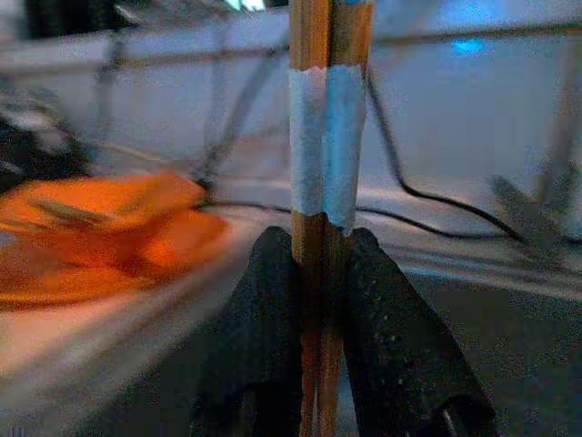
Is point (x=336, y=291) more in the foreground than point (x=171, y=16)? Answer: Yes.
Estimate the distance from the camera to point (x=266, y=290). Answer: 7 centimeters.
Please report the distance between the lens and point (x=571, y=402). Answer: The depth is 30 centimeters.
What is the Euclidean distance between point (x=322, y=21) and point (x=571, y=402)? Answer: Looks like 37 centimeters.
Please verify whether the lens is less than 28 centimeters from point (x=127, y=376). Answer: Yes.
